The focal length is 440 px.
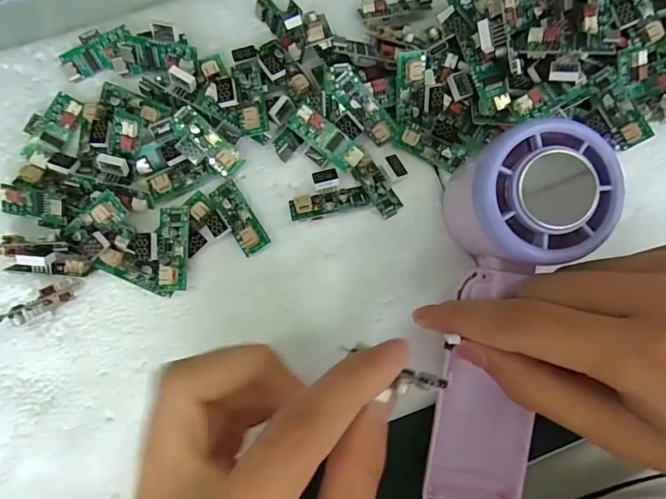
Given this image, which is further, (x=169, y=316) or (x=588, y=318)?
(x=169, y=316)

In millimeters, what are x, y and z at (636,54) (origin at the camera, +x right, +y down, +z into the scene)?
(142, -92, 204)

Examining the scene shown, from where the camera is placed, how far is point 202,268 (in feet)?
0.702

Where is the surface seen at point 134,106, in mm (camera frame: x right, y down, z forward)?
(-102, -74, 223)

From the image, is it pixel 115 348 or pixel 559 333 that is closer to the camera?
pixel 559 333

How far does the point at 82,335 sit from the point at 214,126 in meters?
0.119

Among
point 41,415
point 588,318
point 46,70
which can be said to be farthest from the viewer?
point 46,70

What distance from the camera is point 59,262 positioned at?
0.202 m

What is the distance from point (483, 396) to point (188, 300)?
0.471ft

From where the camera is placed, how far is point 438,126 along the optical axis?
209 mm

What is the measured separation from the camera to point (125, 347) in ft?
0.675

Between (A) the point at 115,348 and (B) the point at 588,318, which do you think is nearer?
(B) the point at 588,318

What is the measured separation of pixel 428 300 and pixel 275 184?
0.097 m

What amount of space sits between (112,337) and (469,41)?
0.721 ft

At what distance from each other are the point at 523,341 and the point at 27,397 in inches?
8.55

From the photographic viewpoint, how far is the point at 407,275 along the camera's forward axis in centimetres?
21.8

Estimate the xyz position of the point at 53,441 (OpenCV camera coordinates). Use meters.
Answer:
(-0.127, 0.087, 0.198)

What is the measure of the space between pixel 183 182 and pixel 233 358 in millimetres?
107

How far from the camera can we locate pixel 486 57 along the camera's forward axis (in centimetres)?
20.6

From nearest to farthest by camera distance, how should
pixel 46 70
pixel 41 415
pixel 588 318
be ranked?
pixel 588 318 → pixel 41 415 → pixel 46 70

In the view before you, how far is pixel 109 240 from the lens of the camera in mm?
205

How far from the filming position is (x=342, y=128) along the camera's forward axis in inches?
8.29

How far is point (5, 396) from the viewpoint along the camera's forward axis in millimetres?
202
